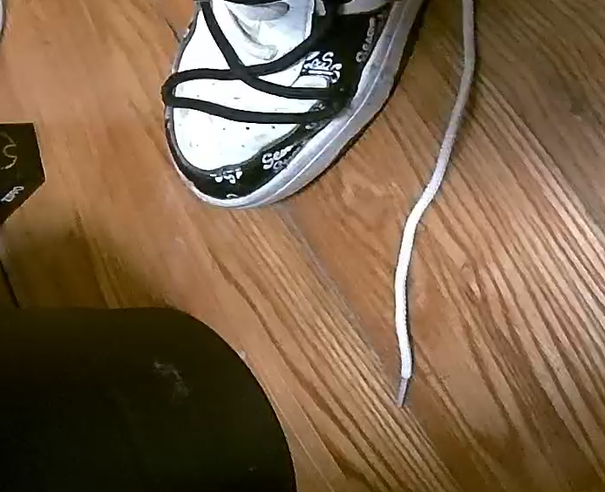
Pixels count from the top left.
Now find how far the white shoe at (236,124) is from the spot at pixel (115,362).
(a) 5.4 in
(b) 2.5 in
a
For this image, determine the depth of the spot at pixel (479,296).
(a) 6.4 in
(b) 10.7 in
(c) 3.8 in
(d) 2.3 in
b
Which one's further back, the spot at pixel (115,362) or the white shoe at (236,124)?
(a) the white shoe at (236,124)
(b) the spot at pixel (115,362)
b
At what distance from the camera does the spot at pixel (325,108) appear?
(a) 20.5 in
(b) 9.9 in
b
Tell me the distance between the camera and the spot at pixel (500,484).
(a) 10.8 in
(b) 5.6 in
a
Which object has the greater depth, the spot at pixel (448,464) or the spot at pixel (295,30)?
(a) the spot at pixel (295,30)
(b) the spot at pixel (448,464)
b
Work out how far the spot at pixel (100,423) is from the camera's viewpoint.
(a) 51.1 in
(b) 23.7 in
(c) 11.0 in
c
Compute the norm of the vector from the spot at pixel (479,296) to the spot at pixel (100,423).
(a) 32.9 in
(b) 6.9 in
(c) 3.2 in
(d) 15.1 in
b
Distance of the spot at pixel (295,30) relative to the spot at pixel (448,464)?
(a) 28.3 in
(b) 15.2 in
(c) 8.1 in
c
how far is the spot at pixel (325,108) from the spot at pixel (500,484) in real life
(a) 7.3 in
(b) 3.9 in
a
